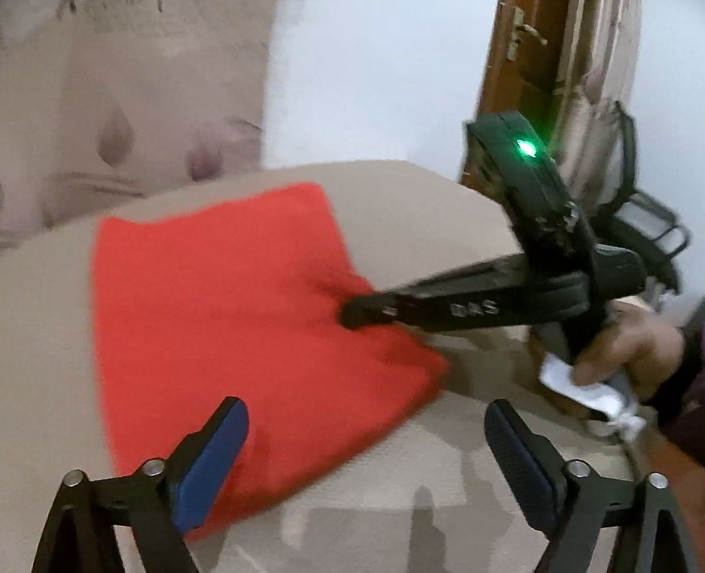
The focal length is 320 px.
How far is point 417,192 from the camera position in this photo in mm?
490

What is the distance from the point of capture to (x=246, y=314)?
20.4 cm

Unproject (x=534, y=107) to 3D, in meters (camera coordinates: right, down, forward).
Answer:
(0.582, -0.598, 0.798)

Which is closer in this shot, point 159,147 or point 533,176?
point 533,176

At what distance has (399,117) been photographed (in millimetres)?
583

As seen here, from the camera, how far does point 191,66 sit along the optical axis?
316mm

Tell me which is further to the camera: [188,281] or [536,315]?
[188,281]

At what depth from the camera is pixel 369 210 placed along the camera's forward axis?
40.3 centimetres

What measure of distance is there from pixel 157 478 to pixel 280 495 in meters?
0.08

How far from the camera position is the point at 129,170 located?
34.8 cm

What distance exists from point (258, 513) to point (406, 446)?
0.283 feet

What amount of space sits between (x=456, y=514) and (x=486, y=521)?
18 millimetres

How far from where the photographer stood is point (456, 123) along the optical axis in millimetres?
674

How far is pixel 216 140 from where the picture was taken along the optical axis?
41.8cm

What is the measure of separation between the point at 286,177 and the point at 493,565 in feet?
1.67

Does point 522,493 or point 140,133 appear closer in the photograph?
point 522,493

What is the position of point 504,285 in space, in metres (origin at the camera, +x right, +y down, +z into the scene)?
(0.062, -0.001, 0.121)

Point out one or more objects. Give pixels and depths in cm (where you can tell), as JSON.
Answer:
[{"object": "red cloth", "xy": [218, 297], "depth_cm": 21.0}, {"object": "beige cushion", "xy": [41, 323]}]
